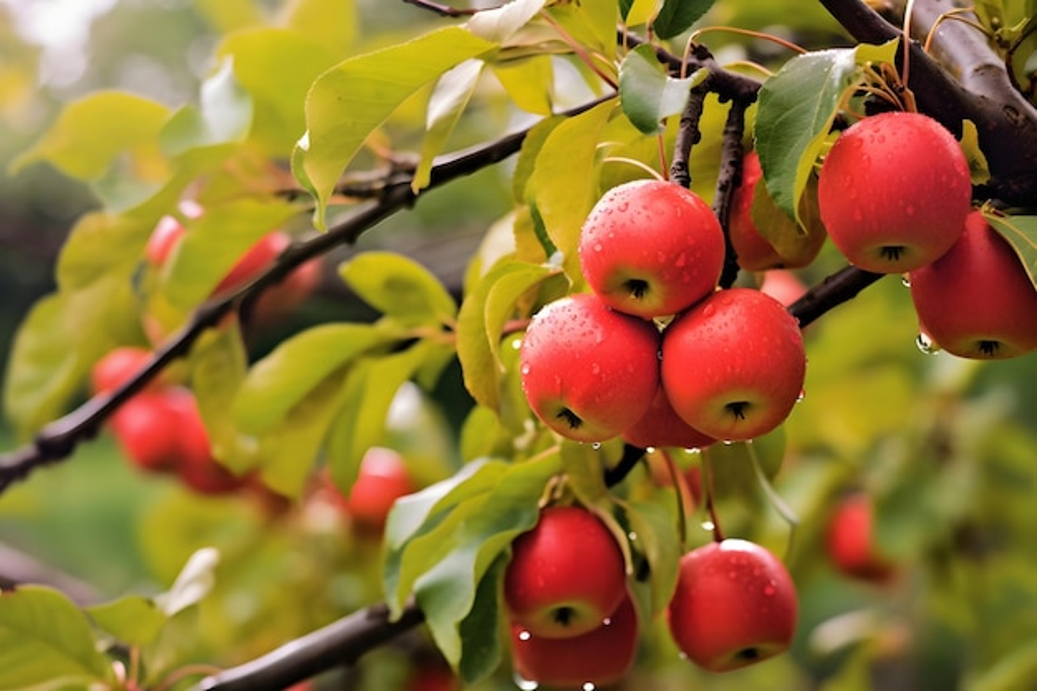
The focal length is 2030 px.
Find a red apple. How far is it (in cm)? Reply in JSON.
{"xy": [895, 191], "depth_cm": 59.0}
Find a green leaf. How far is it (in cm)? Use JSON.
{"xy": [477, 550], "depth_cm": 69.4}
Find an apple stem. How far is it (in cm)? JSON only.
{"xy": [709, 497], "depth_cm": 75.6}
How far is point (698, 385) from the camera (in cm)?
59.5
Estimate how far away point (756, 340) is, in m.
0.599
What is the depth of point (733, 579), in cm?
70.9
